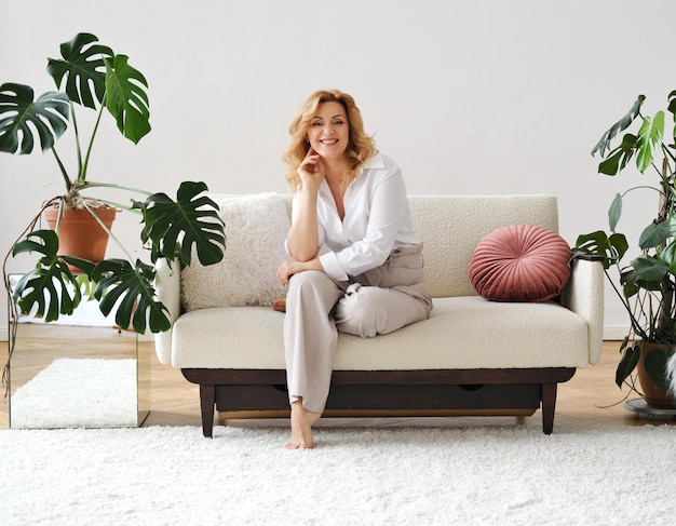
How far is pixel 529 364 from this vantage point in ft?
9.37

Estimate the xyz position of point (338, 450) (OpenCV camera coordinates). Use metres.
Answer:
(0.00, 0.59, 2.69)

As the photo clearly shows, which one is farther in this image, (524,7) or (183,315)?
(524,7)

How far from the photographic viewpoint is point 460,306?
3117 millimetres

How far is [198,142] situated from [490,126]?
5.47ft

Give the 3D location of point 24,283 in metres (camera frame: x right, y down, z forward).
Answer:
(-1.03, 0.07, 2.81)

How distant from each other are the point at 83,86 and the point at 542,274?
5.89 ft

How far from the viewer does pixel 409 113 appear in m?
4.86

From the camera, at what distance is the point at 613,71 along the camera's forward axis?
4.91m

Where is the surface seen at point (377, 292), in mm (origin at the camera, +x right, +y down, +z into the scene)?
(131, 97, 2850)

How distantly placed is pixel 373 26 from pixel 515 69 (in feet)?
2.77

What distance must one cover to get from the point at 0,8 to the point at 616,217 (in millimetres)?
3526

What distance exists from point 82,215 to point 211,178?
1803mm

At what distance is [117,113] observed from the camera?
3.03 m

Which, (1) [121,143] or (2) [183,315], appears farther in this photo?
(1) [121,143]

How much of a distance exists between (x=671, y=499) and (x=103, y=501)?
1475 millimetres

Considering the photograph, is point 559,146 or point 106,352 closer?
point 106,352

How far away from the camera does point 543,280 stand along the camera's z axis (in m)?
3.12

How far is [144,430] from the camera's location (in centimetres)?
297

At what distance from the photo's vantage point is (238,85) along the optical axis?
15.8 ft

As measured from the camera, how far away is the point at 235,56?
15.7ft
